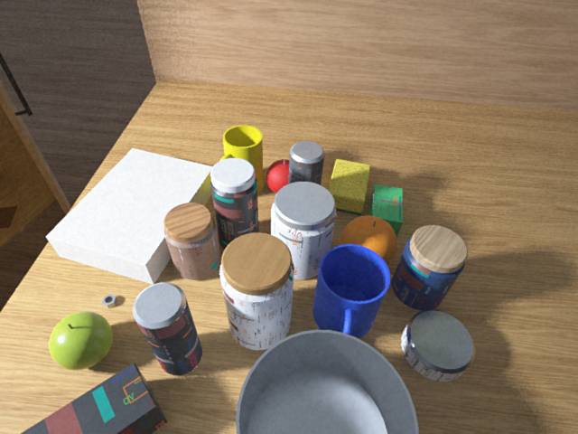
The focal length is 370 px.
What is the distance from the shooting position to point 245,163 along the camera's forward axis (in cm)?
51.2

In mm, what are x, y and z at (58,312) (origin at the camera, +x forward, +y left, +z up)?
(513, 317, -131)

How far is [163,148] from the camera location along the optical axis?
766mm

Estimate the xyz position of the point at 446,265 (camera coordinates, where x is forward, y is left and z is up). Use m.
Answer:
(0.457, -0.193, -0.059)

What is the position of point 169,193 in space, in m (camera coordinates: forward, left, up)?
(0.608, 0.195, 0.037)

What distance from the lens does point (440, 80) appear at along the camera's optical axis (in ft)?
2.96

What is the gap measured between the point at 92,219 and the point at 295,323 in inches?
13.46

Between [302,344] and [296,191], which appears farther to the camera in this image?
[296,191]

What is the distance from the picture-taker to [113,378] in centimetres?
40.1

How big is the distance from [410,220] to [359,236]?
0.17 meters

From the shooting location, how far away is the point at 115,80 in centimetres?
214.0

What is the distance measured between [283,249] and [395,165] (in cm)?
42.8

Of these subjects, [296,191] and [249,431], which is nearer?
[249,431]

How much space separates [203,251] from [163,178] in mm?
192

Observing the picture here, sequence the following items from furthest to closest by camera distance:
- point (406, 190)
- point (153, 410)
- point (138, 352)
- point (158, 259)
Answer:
point (406, 190) → point (158, 259) → point (138, 352) → point (153, 410)

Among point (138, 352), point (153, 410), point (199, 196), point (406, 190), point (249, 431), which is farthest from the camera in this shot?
point (406, 190)

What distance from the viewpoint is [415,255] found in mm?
475

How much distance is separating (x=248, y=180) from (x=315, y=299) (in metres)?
0.18

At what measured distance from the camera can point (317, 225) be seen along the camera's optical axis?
0.48 meters

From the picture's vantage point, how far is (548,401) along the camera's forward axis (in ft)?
1.50

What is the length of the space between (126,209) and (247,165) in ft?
0.71

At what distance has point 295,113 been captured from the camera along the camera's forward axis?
34.40 inches

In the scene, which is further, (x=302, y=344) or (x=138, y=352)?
(x=138, y=352)
